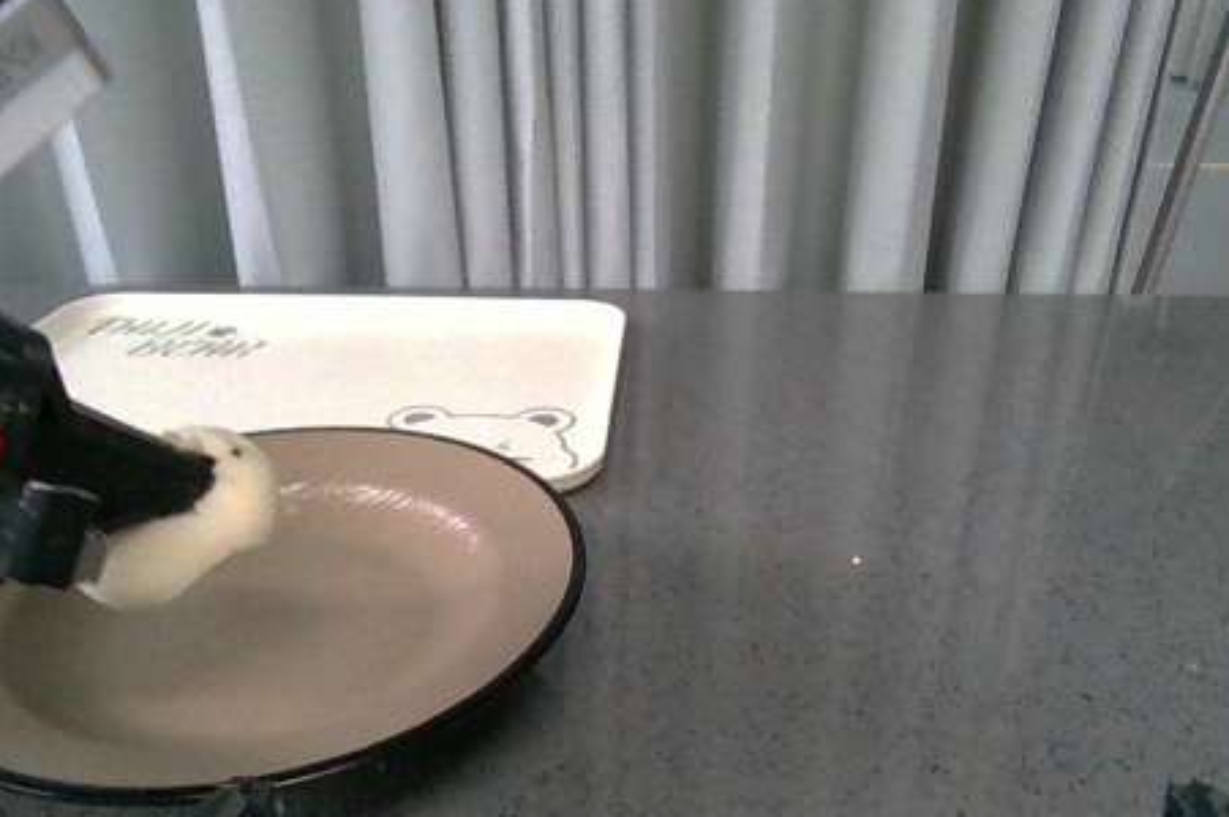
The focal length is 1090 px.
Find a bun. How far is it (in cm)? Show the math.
Pixel: (186, 529)
Edge pixels: (137, 608), (246, 435)
Size in the image = √((246 - 137)² + (608 - 435)²) = 204 px
True size ≈ 6.3 cm
Depth = focal length · true size / size in the image = 1090 · 6.3 / 204 = 33.7 cm
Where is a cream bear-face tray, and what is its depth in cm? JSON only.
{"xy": [366, 352], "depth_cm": 67.5}
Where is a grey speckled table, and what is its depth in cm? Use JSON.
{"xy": [963, 586], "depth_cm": 44.3}
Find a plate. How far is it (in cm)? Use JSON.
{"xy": [393, 641], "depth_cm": 37.7}
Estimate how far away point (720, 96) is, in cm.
75.1
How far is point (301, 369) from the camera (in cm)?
65.3
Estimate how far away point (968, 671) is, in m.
0.393
